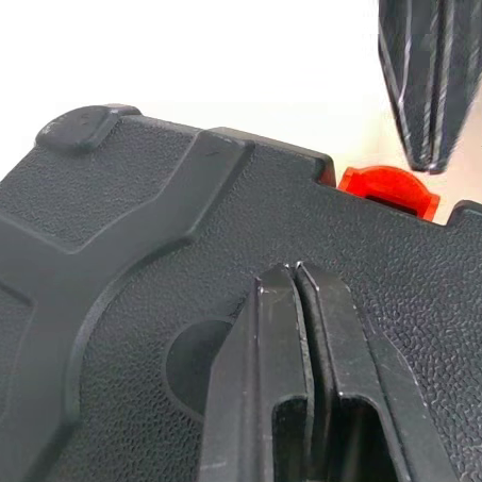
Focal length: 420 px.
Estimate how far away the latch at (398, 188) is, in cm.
12.5
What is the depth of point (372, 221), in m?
0.11
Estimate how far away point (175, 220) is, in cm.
11.5
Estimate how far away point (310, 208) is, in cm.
11.5
